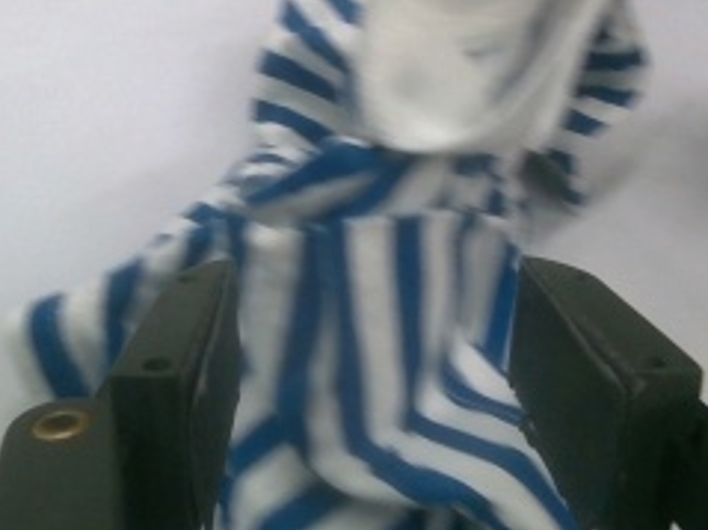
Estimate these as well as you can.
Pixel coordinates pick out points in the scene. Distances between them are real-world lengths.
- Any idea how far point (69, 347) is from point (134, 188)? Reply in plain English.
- 3.8 in
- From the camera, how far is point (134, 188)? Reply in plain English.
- I'd estimate 9.3 in.
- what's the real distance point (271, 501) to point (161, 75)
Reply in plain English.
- About 7.9 in apart.
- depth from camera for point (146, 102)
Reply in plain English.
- 10.6 in from the camera.
